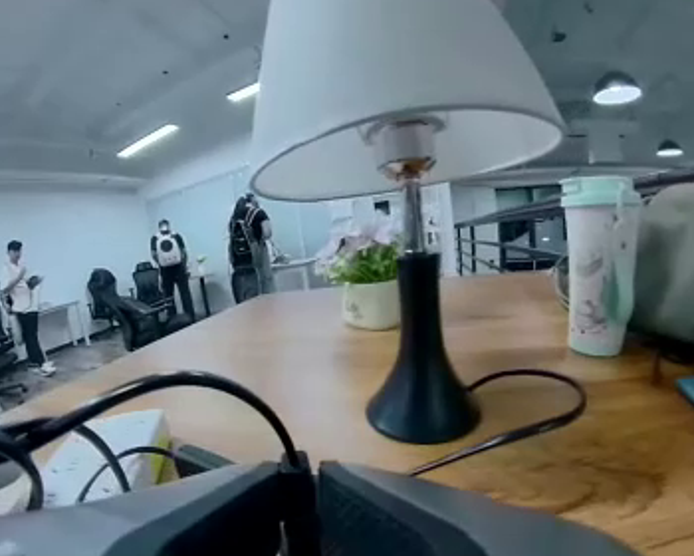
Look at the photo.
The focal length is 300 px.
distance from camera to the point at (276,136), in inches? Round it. Roughly 6 in from the viewpoint.
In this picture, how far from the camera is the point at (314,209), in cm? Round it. Depth: 423 cm.
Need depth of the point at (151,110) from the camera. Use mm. Close to 3755 mm.
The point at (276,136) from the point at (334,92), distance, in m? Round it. Best guess: 0.04 m.
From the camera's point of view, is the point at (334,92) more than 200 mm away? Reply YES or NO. NO
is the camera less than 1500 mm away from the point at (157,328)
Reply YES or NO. NO
